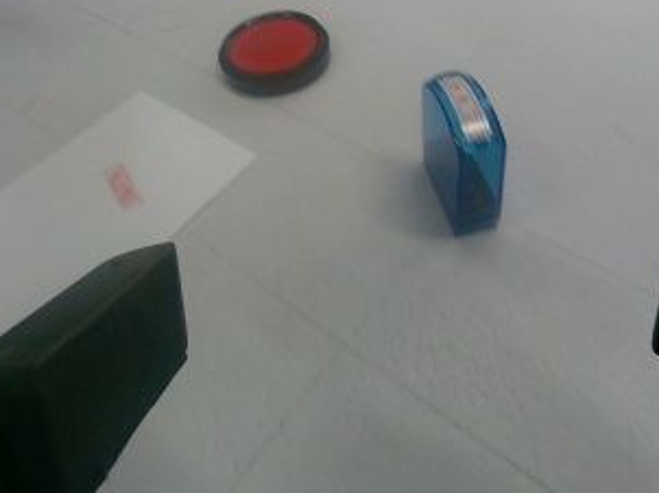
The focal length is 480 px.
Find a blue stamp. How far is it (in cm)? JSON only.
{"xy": [463, 153], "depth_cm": 17.8}
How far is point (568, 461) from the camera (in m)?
0.165
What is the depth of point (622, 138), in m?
0.245
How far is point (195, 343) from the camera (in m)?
0.199
